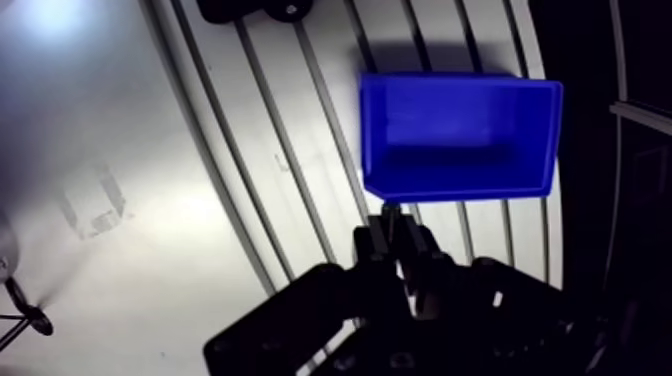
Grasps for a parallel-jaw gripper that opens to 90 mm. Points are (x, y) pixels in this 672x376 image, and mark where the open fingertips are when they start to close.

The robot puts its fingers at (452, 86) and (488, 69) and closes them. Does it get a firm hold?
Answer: No

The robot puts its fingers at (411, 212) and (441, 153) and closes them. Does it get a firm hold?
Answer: Yes

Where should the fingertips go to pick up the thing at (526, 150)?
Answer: [[466, 149], [471, 211]]

